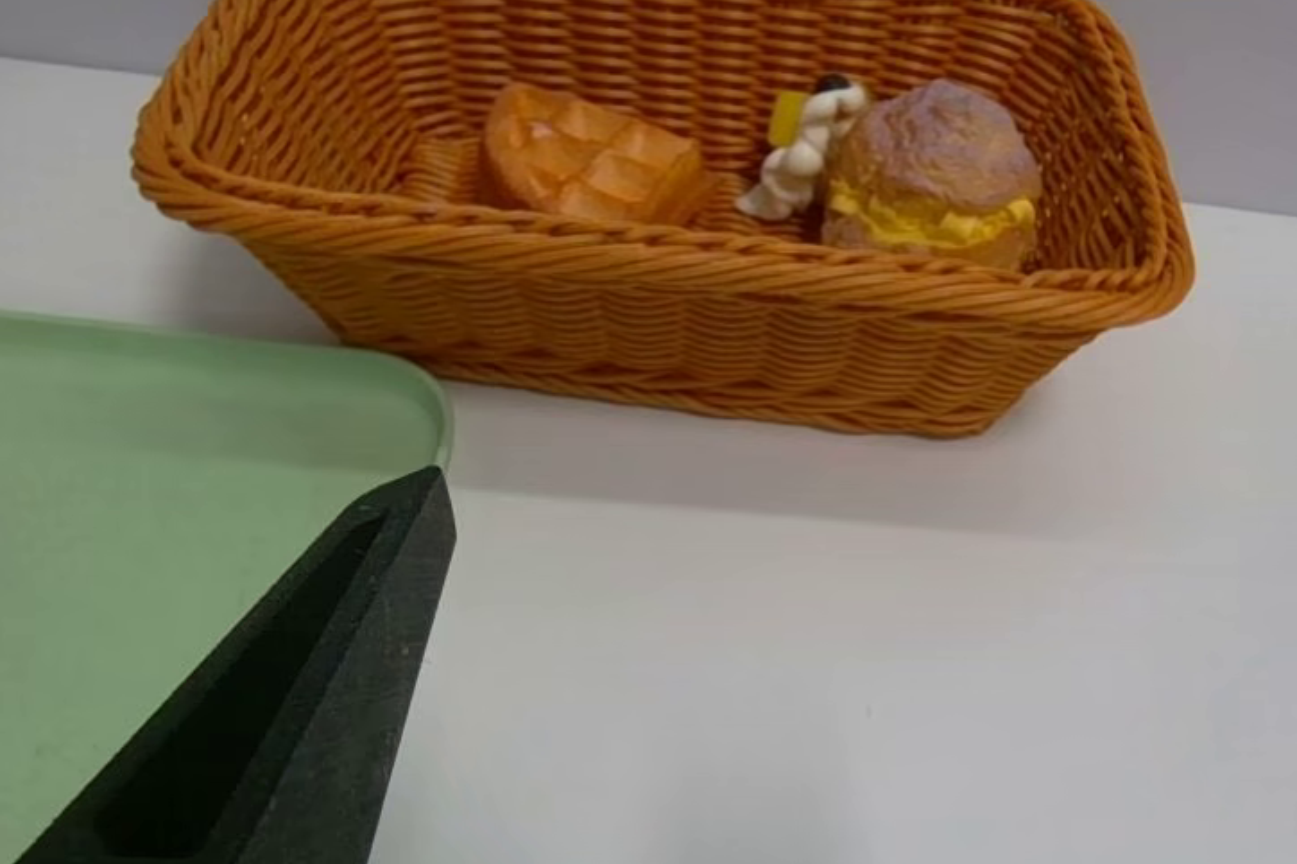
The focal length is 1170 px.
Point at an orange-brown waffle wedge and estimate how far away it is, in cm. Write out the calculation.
Position in the image: (586, 164)
Opposite edges: (483, 140), (708, 175)
Span in pixels = √((708 - 483)² + (175 - 140)²) = 228 px
True span ≈ 7.7 cm
Depth = focal length · true span / span in pixels = 1170 · 7.7 / 228 = 39.5 cm
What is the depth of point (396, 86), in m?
0.44
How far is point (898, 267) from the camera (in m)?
0.32
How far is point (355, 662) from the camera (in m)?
0.10
